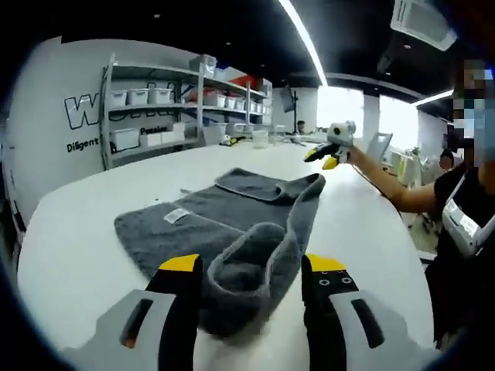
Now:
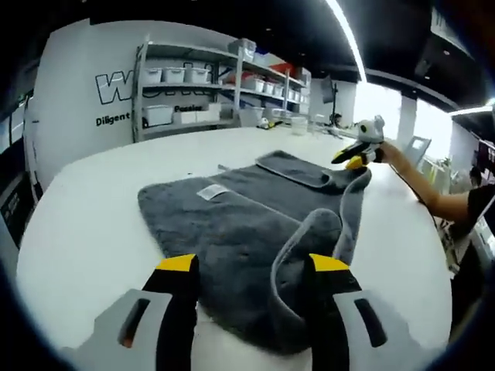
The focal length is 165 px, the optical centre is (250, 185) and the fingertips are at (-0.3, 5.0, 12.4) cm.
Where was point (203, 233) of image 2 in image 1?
[170, 252]
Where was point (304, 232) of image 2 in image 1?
[243, 242]
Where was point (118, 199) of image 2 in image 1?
[98, 227]
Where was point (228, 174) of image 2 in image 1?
[190, 197]
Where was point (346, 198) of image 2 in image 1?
[296, 207]
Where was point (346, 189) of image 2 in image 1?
[298, 199]
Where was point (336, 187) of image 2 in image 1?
[289, 197]
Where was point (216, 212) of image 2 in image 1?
[179, 233]
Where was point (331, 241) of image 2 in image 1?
[273, 246]
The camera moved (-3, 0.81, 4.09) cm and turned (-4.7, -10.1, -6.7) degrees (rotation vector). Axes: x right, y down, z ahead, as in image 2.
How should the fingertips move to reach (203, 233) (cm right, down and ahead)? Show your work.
In image 1: (170, 252)
Lens distortion: too large to triangulate
Depth by eye ~ 18.2 cm
Right of the camera ~ -5.5 cm
Down from the camera ~ 5.7 cm
From the fingertips = (right, down, depth) - fingertips = (-5.5, 5.7, 18.2) - (-0.3, 5.0, 12.4) = (-5.2, 0.7, 5.8) cm
Between the fingers? no
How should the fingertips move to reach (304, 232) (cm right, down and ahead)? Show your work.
In image 1: (243, 242)
Lens distortion: too large to triangulate
Depth by eye ~ 18.7 cm
Right of the camera ~ 6.5 cm
Down from the camera ~ 5.7 cm
From the fingertips = (right, down, depth) - fingertips = (6.5, 5.7, 18.7) - (-0.3, 5.0, 12.4) = (6.8, 0.7, 6.3) cm
Between the fingers? no
